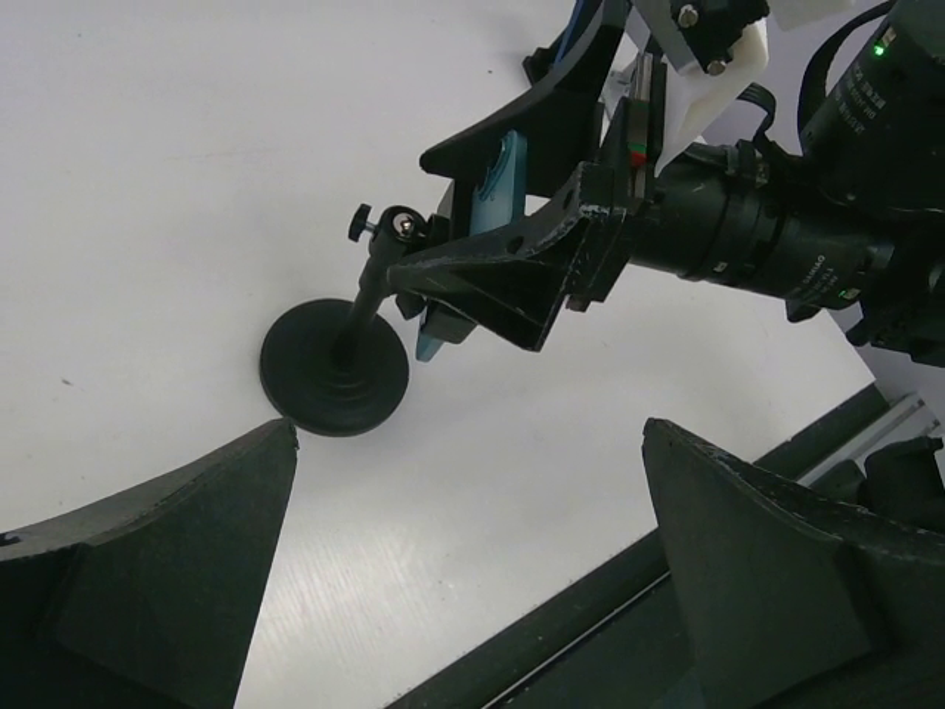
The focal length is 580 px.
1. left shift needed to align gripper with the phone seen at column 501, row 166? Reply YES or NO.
NO
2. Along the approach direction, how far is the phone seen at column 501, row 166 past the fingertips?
17.0 centimeters
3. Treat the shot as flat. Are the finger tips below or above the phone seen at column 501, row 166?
below
